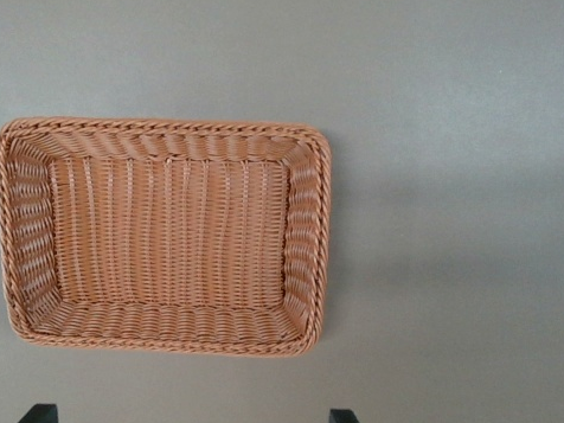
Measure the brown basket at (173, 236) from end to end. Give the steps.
Actual span ≈ 34.5 cm
Endpoints: (0, 231), (327, 241)
Span in pixels = √((327 - 0)² + (241 - 231)²) = 327 px
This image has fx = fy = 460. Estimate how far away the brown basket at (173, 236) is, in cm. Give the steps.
Distance from the camera = focal length · actual span / span in pixels = 460 · 34.5 / 327 = 48.5 cm
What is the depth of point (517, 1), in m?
0.48
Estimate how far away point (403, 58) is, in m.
0.49
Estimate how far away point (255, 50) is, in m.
0.49
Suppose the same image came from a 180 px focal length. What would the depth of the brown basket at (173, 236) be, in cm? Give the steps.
Distance from the camera = focal length · actual span / span in pixels = 180 · 34.5 / 327 = 19.0 cm
